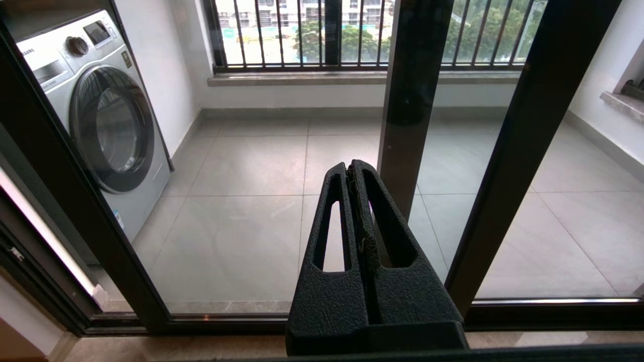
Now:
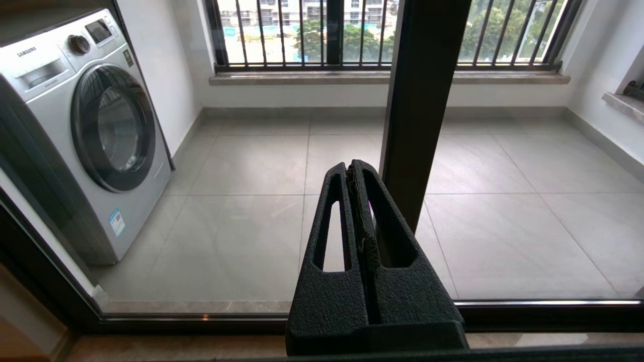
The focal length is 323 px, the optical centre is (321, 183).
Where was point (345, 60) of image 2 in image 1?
[343, 61]
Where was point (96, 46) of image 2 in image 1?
[95, 47]
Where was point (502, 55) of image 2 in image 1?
[500, 55]
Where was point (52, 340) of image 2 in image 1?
[51, 341]
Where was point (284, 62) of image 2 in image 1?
[282, 63]
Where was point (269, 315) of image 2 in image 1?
[269, 316]
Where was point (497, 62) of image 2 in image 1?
[495, 62]
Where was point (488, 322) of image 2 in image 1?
[487, 321]
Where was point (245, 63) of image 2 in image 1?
[244, 64]
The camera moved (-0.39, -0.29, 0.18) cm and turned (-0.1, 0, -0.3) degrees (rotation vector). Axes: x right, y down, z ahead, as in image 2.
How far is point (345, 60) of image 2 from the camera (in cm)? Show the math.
In image 1: (343, 61)
Lens distortion: small
With the camera's turn undone = (343, 61) rotated by (0.1, 0, 0.3) degrees = (344, 60)
Shift in x = 344 - 345 = -1 px, too small to triangulate
Estimated depth ≈ 234.1 cm
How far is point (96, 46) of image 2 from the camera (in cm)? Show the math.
In image 1: (95, 47)
Lens distortion: small
With the camera's turn undone = (95, 47) rotated by (0.1, 0, 0.3) degrees = (96, 45)
Shift in y = 45 - 46 = -1 px, too small to triangulate
Estimated depth ≈ 114.8 cm
